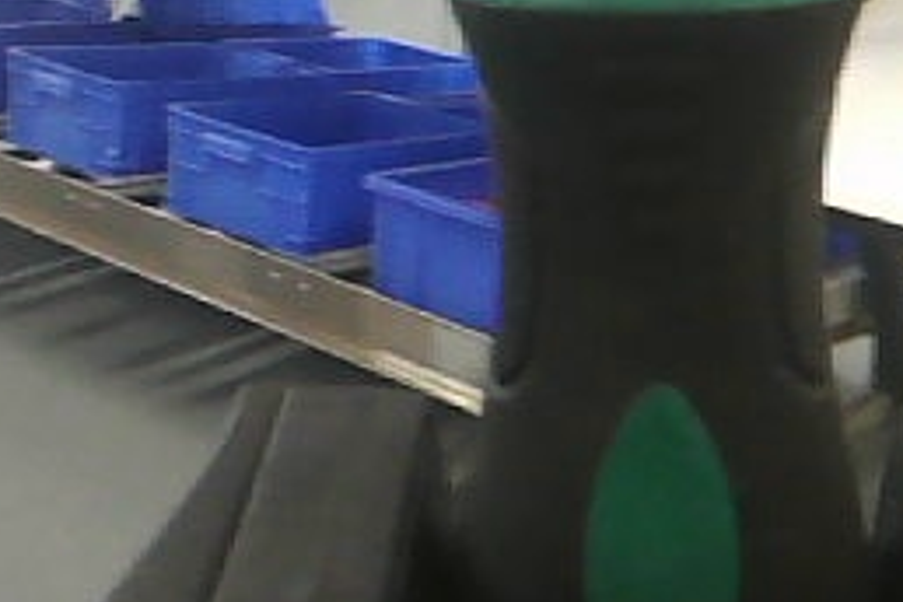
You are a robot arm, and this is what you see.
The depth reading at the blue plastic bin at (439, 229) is 2083 mm.
